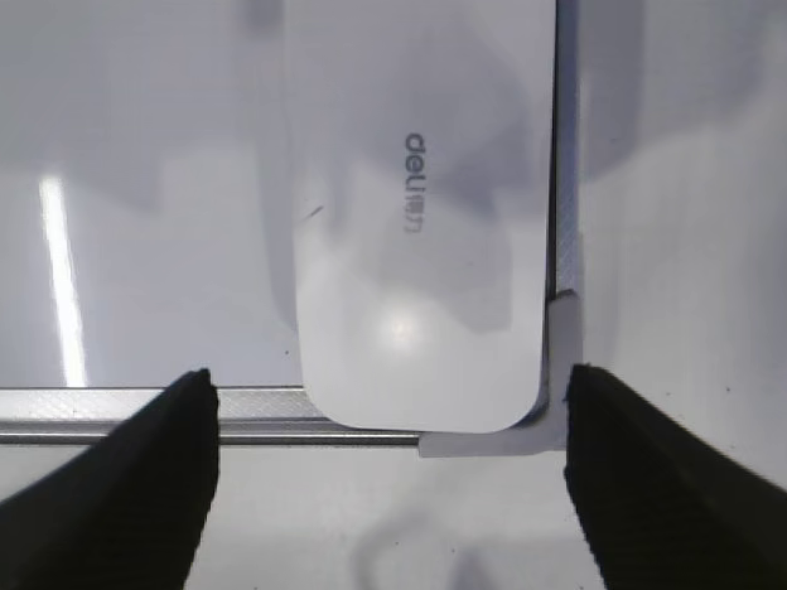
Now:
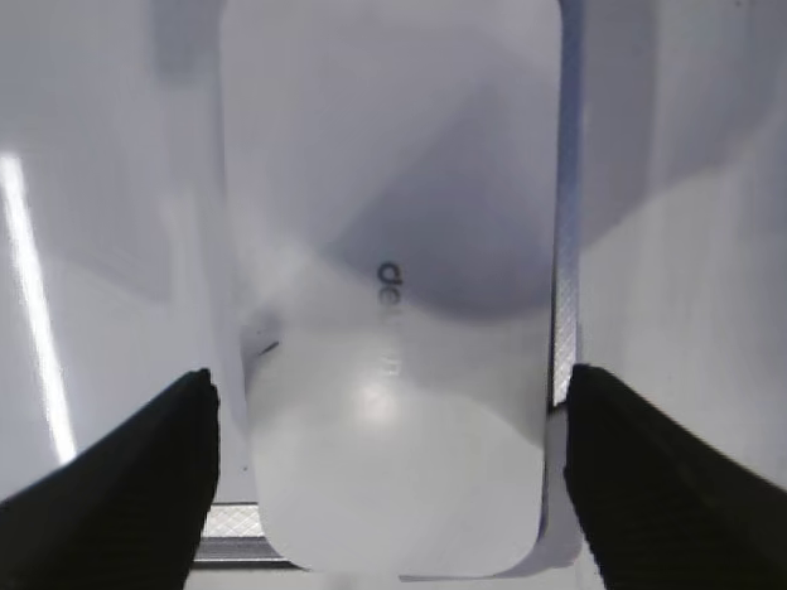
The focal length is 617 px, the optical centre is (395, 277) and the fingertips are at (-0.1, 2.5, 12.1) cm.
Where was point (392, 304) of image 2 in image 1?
[417, 170]
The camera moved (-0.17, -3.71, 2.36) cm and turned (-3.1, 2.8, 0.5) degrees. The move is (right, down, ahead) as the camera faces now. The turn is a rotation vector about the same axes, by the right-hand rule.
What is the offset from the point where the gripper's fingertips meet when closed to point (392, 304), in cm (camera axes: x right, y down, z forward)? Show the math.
In image 1: (417, 170)
Lens distortion: small
With the camera's turn undone = (417, 170) rotated by (3.1, -2.8, -0.5) degrees = (386, 135)
Disparity in y = 135 - 304 = -169 px
Pixels from centre = 135 - 277 = -142 px
Depth = (focal length * move down - pixels from centre * move ahead) / disparity = (617 * (-3.71) - (-142) * 2.36) / (-169) = (-2289.07 - (-335.12)) / (-169) = -1953.95 / (-169) = 11.6 cm
Right of the camera = (x - centre x) * depth / focal length = (392 - 395) * 11.6 / 617 = -0.1 cm
Down from the camera = (y - centre y) * depth / focal length = (304 - 277) * 11.6 / 617 = 0.5 cm
From the fingertips = (right, down, depth) - fingertips = (-0.1, 0.5, 11.6) - (-0.1, 2.5, 12.1) = (0.0, -2.0, -0.5) cm
Would the fingertips close on that exact spot? no
